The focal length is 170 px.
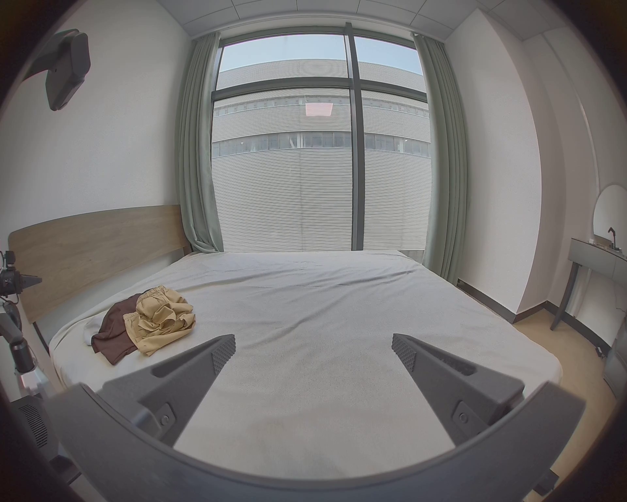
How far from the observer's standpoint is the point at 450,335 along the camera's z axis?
0.41 metres

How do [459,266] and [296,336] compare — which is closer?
[296,336]

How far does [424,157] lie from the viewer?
4.293 feet

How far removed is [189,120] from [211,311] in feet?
5.45

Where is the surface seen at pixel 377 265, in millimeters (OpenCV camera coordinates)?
(431, 92, 1102)

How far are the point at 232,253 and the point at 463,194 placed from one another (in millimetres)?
2219

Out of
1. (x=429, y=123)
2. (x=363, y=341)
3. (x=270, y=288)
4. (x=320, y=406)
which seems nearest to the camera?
(x=320, y=406)

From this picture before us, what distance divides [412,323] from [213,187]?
68.08 inches

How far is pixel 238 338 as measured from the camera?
0.47m

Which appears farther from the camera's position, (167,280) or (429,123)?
(429,123)

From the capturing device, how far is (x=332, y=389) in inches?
12.39

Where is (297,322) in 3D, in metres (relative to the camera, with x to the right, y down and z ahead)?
(-0.055, 0.245, 0.556)

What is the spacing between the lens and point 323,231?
5.213 ft

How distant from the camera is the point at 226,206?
1.48 meters

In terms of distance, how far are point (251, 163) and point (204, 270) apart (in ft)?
3.35

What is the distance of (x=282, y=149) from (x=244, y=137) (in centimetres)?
38.5

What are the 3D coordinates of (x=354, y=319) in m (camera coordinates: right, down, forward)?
(0.146, 0.239, 0.565)

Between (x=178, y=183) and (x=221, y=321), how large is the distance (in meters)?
1.41

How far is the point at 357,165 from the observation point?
133.4cm

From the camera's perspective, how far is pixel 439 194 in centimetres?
125.2

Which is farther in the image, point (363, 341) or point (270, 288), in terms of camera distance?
point (270, 288)

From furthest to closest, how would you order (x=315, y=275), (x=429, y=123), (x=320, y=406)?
(x=429, y=123), (x=315, y=275), (x=320, y=406)

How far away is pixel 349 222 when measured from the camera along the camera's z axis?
157.7 centimetres
